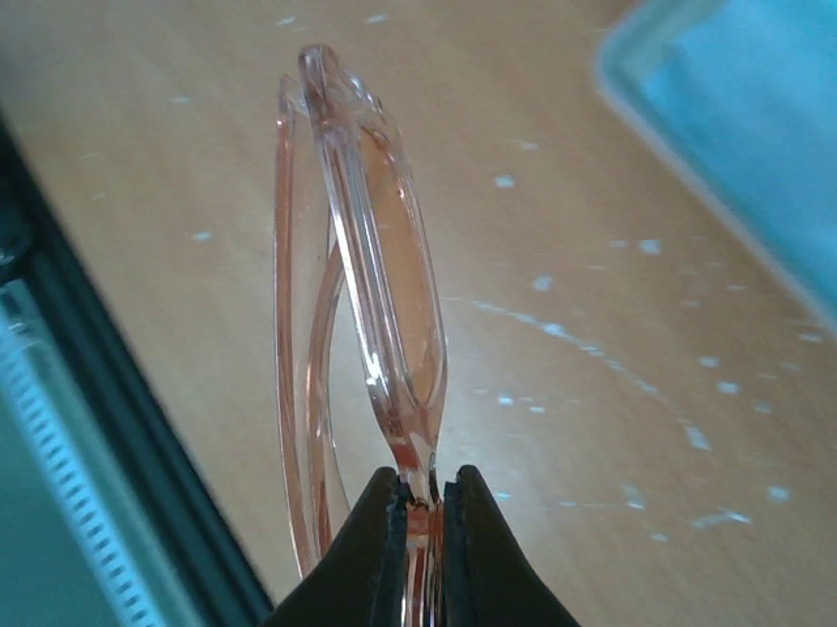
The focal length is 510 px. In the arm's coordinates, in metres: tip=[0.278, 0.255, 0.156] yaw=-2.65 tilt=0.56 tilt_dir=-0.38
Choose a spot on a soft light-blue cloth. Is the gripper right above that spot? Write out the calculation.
Soft light-blue cloth: pixel (742, 92)
Spot straight below the gripper: (549, 362)
Offset right in the image ≈ 0.071 m
Offset up in the image ≈ 0.106 m
Image right, in the arm's axes = (cos(yaw), sin(yaw)) = (cos(-2.65), sin(-2.65)) = (-0.882, -0.472)
Image up, in the arm's axes = (-sin(yaw), cos(yaw)) = (0.472, -0.882)
Move = offset right × image right + offset up × image up = 0.071 × (-0.882, -0.472) + 0.106 × (0.472, -0.882) = (-0.013, -0.127) m
New position = tip + move = (0.278, 0.255) + (-0.013, -0.127) = (0.265, 0.128) m
Length of the move = √((-0.013)² + (-0.127)²) = 0.128 m
Lined up (within 0.02 m)? 0.128 ≥ 0.02, so no
